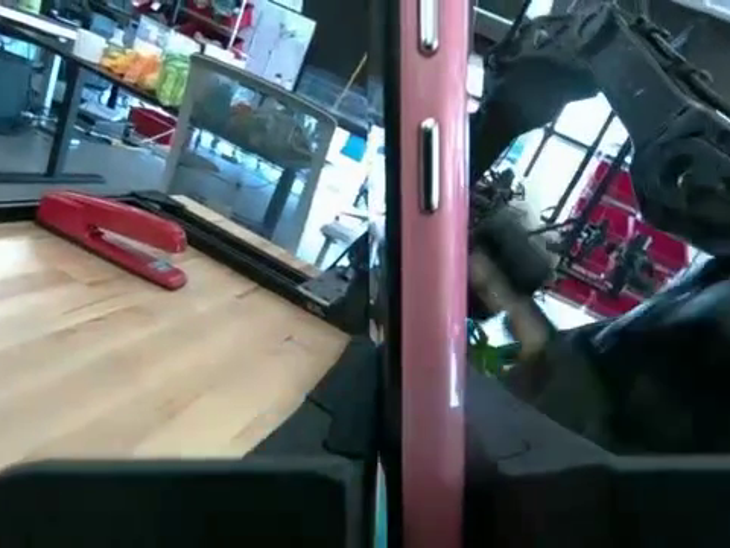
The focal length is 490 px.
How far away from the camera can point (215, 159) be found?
1.519m

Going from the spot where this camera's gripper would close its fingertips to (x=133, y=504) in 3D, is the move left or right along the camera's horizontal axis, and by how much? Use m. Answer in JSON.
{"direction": "left", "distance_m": 0.025}

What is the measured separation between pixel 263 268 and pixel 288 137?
896 mm

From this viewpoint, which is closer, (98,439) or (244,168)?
(98,439)

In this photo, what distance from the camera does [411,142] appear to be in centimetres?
6.4

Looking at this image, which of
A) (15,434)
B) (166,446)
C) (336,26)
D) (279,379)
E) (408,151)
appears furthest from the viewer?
(336,26)

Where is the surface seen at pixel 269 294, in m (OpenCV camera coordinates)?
(-0.126, 0.027, 0.651)

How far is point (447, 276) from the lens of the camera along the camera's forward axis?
0.065m

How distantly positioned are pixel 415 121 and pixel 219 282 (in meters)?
0.587

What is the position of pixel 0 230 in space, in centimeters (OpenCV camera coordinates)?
(-38.0, -4.5, 50.2)

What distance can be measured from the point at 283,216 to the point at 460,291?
1.519 metres

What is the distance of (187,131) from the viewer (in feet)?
4.898

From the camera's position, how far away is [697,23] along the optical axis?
3.283m

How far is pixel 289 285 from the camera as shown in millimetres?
656

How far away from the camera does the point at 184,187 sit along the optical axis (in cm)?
155.1

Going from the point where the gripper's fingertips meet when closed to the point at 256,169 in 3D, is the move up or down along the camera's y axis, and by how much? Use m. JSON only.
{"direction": "up", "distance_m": 0.342}

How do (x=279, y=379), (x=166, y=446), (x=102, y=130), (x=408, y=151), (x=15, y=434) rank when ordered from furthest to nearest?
(x=102, y=130)
(x=279, y=379)
(x=166, y=446)
(x=15, y=434)
(x=408, y=151)

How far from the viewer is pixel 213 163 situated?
1526mm

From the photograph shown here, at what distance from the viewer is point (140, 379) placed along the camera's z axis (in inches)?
15.38

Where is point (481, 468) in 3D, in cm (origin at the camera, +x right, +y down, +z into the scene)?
(1.5, 2.5, 6.3)

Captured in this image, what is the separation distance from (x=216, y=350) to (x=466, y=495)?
0.442 metres

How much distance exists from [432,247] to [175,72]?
8.677 feet

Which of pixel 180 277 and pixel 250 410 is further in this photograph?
pixel 180 277

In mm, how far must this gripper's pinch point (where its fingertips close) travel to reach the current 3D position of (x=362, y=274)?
576

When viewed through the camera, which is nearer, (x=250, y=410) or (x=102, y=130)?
(x=250, y=410)

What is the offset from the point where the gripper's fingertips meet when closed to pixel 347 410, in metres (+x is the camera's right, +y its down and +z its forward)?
(-0.011, -0.001, -0.038)

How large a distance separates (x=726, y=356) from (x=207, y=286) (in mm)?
519
